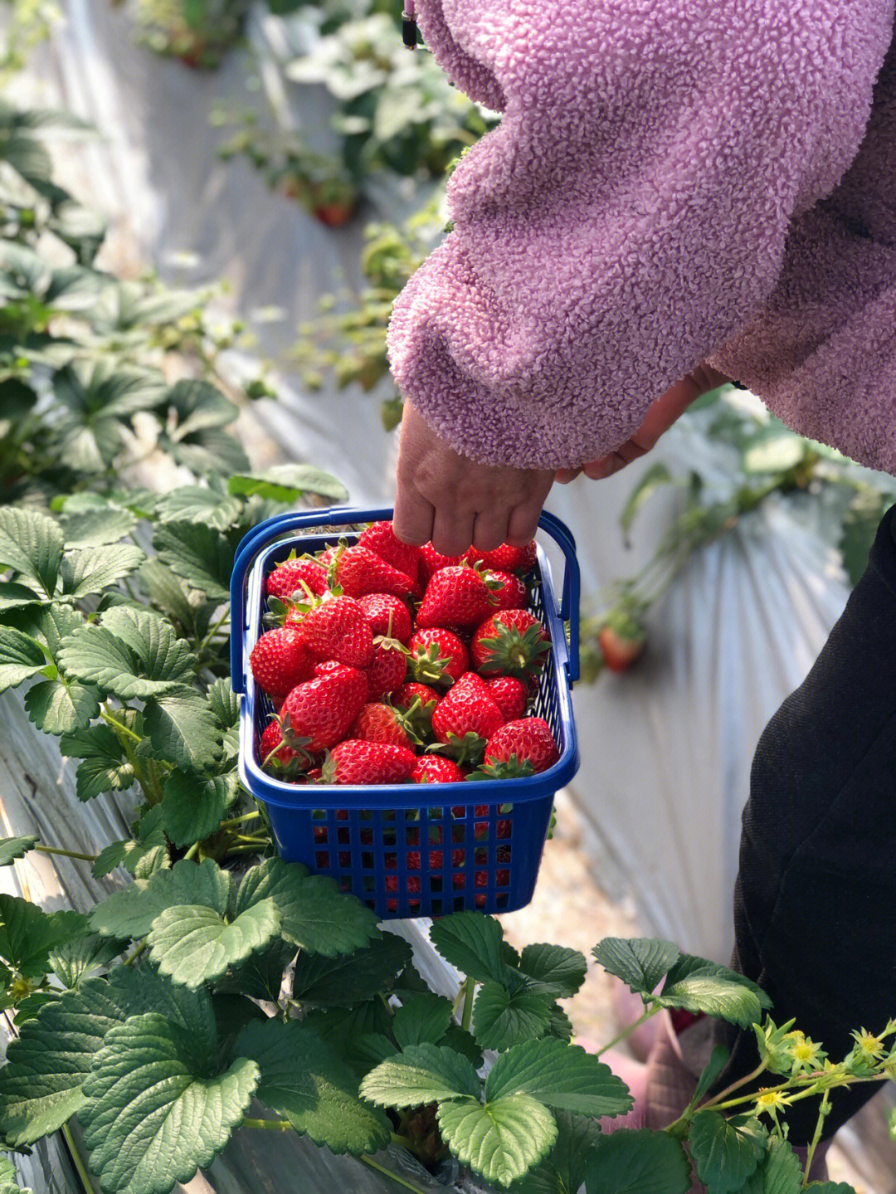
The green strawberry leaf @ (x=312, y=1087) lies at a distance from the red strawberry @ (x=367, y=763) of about 6 inches.
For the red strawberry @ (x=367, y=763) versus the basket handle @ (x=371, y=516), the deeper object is the basket handle.
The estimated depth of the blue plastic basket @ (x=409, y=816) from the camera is 32 inches.
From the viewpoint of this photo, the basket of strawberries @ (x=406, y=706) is 34 inches away.
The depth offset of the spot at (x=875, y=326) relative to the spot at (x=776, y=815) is -6 inches.
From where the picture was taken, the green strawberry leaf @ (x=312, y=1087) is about 30 inches away.
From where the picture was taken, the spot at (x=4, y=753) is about 39 inches away.
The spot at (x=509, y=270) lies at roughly 28 inches from the camera.
